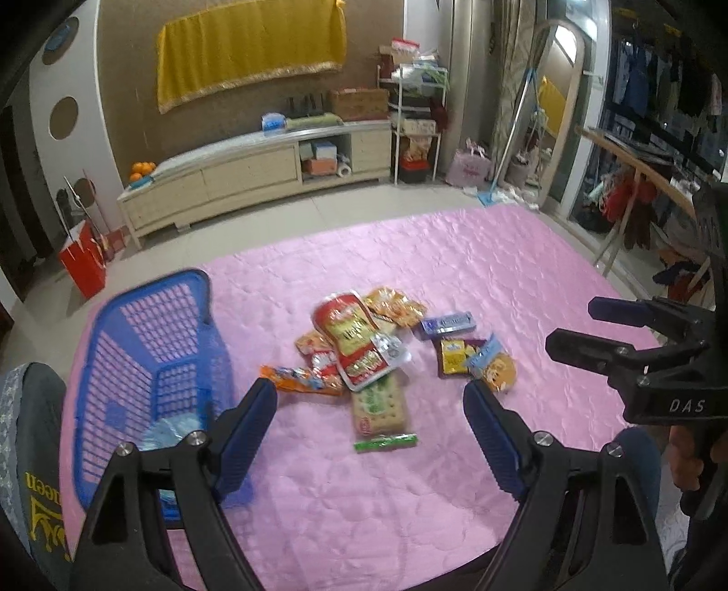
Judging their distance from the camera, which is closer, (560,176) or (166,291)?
(166,291)

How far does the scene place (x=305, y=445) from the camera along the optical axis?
273mm

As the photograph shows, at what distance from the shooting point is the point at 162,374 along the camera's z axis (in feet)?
1.04

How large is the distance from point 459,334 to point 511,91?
6.372 feet

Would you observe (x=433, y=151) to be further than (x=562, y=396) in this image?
Yes

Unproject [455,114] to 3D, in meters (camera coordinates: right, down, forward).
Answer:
(0.576, -1.249, 1.457)

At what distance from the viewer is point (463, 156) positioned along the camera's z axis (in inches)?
61.33

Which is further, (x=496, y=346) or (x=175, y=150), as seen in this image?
(x=175, y=150)

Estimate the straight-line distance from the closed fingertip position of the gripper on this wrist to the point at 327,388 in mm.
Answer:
188

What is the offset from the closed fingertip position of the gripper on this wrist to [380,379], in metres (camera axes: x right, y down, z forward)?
(0.014, 0.051, 0.179)

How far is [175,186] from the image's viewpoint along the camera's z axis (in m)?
1.18

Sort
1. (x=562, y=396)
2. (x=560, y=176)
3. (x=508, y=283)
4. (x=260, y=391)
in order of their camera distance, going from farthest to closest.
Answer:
(x=560, y=176) → (x=508, y=283) → (x=562, y=396) → (x=260, y=391)

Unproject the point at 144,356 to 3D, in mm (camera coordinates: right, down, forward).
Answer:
(-315, 73, 295)

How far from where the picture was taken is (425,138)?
1.53m

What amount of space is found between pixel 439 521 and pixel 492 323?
285 millimetres

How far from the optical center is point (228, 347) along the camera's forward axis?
1.171 feet

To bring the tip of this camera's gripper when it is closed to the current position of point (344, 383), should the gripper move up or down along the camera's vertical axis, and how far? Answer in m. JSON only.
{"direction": "down", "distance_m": 0.056}

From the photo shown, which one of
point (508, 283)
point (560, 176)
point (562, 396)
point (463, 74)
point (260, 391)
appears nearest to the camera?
point (260, 391)

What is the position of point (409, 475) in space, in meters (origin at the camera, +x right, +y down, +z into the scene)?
(0.043, 0.179, 0.251)

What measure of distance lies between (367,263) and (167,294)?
32.2 cm

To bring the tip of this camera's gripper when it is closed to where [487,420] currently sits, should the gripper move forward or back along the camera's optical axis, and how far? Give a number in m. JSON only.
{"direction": "back", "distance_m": 0.045}

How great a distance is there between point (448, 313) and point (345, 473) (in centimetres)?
26.4

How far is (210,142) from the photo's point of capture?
4.496 feet

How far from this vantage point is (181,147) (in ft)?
4.24

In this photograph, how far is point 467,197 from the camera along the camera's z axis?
1.64 m

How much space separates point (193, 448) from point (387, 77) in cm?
197.8

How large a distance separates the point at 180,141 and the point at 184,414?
1851mm
